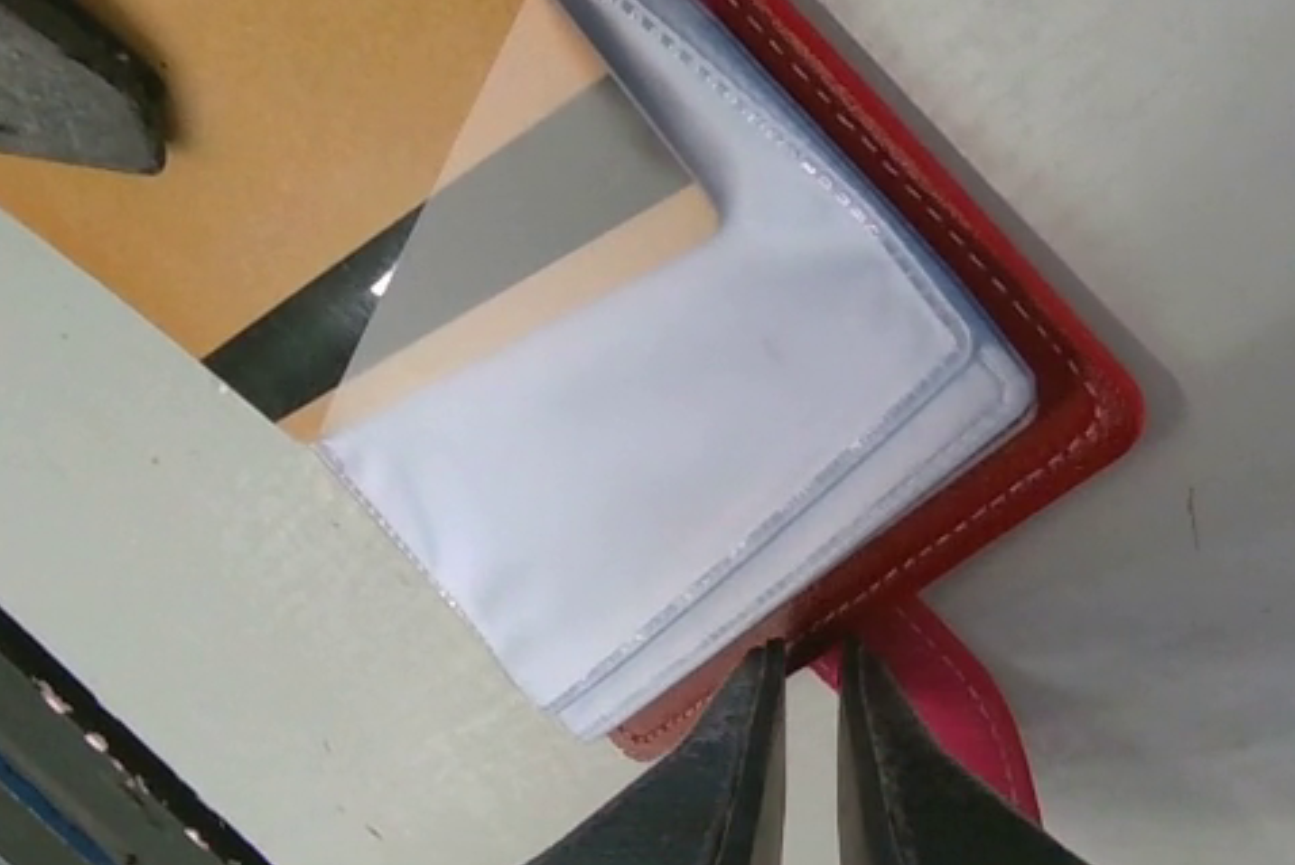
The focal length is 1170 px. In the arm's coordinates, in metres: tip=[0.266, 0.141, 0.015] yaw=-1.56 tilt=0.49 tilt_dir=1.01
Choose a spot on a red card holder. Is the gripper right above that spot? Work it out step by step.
Red card holder: pixel (1085, 427)
Where the gripper would land: (827, 639)
Gap right in the picture ~ 0.029 m
Gap up in the picture ~ 0.042 m
Picture right, in the arm's axes = (cos(yaw), sin(yaw)) = (cos(-1.56), sin(-1.56)) = (0.011, -1.000)
Picture up, in the arm's axes = (-sin(yaw), cos(yaw)) = (1.000, 0.011)
Move = gap right * picture right + gap up * picture up = 0.029 * (0.011, -1.000) + 0.042 * (1.000, 0.011) = (0.042, -0.029) m
Target = tip + move = (0.266, 0.141) + (0.042, -0.029) = (0.308, 0.112) m
Length of the move = sqrt(0.042**2 + (-0.029)**2) = 0.051 m
Lined up (within 0.02 m)? 0.051 >= 0.02, so no
